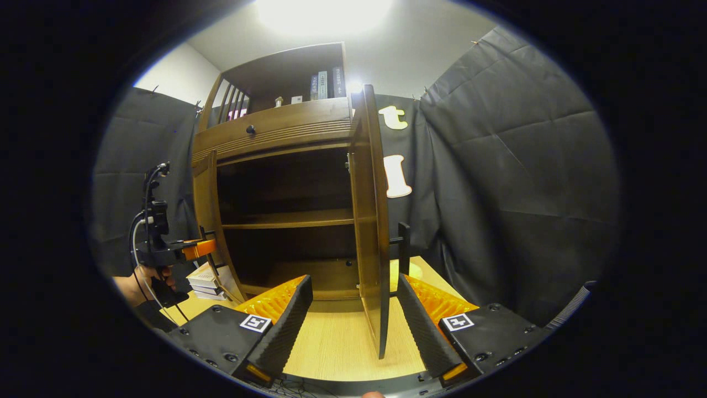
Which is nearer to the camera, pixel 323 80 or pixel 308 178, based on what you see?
pixel 323 80

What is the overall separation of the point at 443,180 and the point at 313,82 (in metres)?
0.970

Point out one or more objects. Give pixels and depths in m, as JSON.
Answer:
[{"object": "bottom board", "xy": [336, 295], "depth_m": 0.524}, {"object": "wooden shoe cabinet", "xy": [276, 130], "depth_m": 0.425}]

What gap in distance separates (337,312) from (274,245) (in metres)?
0.528

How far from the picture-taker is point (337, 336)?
1.346 ft

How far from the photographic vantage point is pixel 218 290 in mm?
495

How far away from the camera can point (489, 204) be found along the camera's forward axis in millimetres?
656

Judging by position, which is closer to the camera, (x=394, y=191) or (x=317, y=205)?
(x=317, y=205)

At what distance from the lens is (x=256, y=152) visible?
431 millimetres

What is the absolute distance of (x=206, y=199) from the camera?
309 mm

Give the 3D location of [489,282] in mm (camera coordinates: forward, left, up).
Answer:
(627, -695, -464)

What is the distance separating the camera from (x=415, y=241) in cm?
116.9

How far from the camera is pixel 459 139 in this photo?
80.5cm

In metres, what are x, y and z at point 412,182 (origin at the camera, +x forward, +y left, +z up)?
(1.187, -0.408, 0.167)

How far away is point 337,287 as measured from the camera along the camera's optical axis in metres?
0.577

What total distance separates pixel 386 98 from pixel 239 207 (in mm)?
1492

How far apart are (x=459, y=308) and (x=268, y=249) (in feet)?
3.179

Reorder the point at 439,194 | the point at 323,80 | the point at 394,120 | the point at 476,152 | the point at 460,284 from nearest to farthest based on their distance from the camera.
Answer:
the point at 323,80 → the point at 476,152 → the point at 460,284 → the point at 439,194 → the point at 394,120
